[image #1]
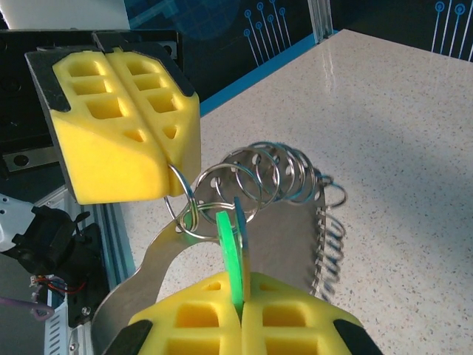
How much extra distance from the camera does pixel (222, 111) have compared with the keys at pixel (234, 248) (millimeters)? about 635 mm
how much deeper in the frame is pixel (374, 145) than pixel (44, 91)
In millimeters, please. about 389 mm
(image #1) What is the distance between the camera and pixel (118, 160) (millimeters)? about 87 mm
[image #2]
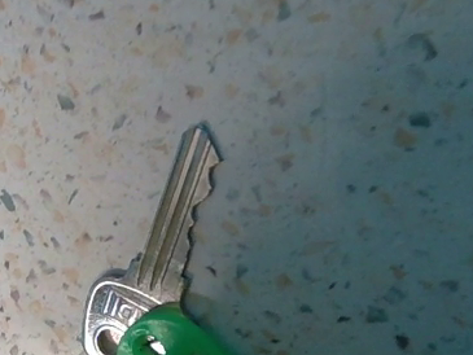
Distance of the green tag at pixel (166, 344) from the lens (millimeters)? about 94 mm
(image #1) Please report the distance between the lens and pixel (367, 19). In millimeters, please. about 676 mm
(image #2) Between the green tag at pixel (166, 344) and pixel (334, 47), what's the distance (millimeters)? about 60 mm
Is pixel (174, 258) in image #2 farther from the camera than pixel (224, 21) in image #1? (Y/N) N
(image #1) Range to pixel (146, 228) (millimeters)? about 540 mm
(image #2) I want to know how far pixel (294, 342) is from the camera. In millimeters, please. about 90 mm
